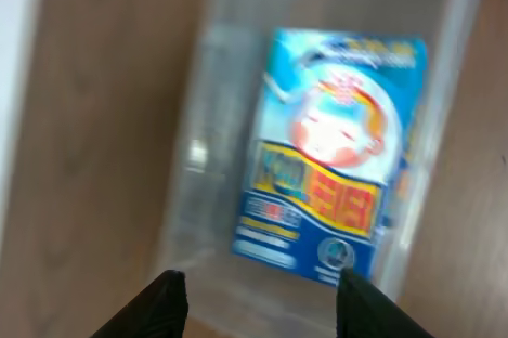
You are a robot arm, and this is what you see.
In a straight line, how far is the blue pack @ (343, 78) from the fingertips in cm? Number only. 18.2
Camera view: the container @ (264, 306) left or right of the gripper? right
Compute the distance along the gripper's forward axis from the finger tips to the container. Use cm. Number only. 14.1
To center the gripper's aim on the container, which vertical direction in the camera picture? down
